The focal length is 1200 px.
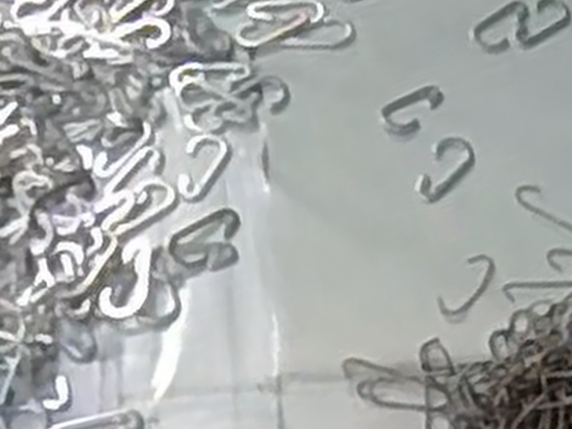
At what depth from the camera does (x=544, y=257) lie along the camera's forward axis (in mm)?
490

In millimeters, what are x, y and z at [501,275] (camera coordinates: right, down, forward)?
(88, 25, 483)

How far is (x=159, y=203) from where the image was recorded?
513 mm

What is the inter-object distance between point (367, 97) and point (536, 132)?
7.8cm

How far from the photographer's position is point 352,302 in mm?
476

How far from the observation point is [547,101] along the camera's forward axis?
0.551m

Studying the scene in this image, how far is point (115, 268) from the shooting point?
491mm

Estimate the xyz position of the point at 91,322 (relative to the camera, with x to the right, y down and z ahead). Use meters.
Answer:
(-0.075, 0.042, 0.476)

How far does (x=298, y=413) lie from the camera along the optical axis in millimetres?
447

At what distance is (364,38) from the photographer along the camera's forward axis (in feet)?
1.892

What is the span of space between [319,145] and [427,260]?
79 mm

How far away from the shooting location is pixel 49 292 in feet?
1.581

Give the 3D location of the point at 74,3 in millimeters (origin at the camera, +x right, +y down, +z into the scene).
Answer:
(-98, -99, 591)

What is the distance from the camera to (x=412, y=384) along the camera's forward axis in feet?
1.476
